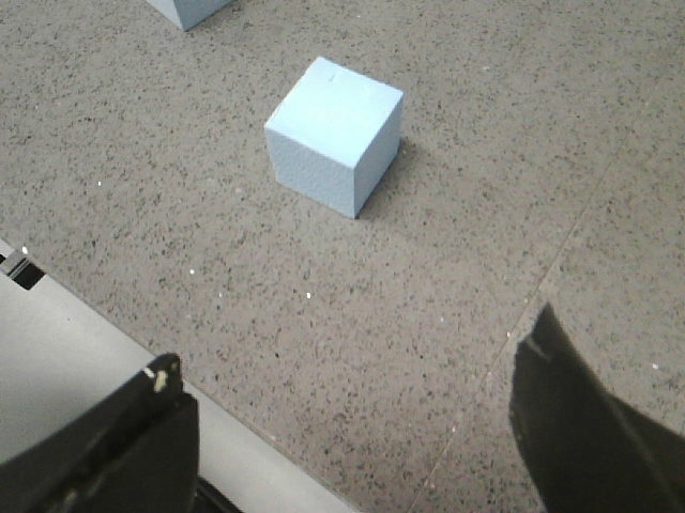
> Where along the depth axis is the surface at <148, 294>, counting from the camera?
roughly 318 millimetres
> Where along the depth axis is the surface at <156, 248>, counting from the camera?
roughly 332 millimetres
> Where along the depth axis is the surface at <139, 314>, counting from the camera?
roughly 313 millimetres
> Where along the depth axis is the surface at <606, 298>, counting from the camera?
roughly 311 millimetres
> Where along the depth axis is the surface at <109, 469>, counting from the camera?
roughly 80 millimetres
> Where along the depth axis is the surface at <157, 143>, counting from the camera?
roughly 367 millimetres
